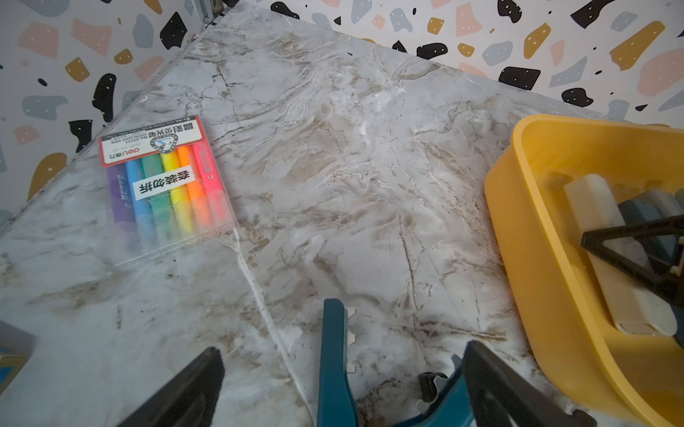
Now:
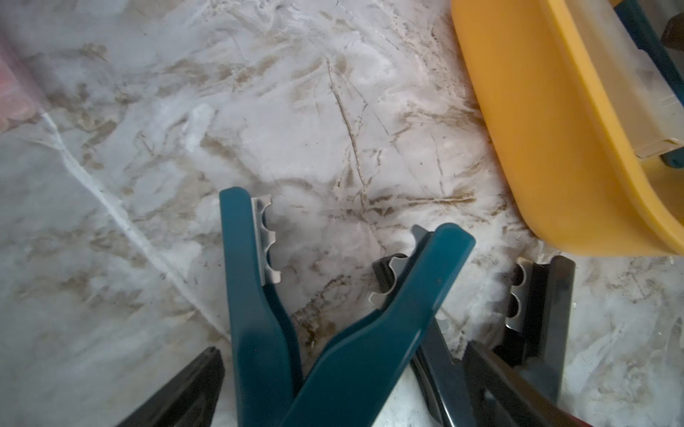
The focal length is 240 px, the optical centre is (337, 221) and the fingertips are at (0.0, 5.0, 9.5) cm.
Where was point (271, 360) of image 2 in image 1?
out of view
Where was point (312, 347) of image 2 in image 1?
out of view
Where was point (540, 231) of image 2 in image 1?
[555, 383]
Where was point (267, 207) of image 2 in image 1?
[351, 315]
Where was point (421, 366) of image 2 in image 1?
out of view
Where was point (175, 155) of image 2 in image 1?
[297, 265]
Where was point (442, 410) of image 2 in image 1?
out of view
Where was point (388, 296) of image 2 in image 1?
[431, 407]
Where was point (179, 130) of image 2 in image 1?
[302, 249]
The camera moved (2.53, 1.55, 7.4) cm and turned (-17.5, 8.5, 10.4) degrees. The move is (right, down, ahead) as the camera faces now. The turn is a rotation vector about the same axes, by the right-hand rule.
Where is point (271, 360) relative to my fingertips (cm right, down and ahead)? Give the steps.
Match in image 1: out of view, so can't triangulate
Depth by eye ≈ 9.3 cm
Right of the camera ≈ -2.6 cm
Down from the camera ≈ 5.0 cm
From the fingertips = (right, down, depth) - fingertips = (-2.6, 5.0, 9.3) - (0.0, 5.0, 9.5) = (-2.6, 0.0, -0.2) cm
Between the fingers? maybe
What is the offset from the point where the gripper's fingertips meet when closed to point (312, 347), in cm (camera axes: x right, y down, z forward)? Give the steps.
Match in image 1: out of view, so can't triangulate
Depth by eye ≈ 12.9 cm
Right of the camera ≈ -1.4 cm
Down from the camera ≈ 6.3 cm
From the fingertips = (right, down, depth) - fingertips = (-1.4, 6.3, 12.9) - (0.0, 5.0, 9.5) = (-1.4, 1.3, 3.4) cm
Between the fingers? no
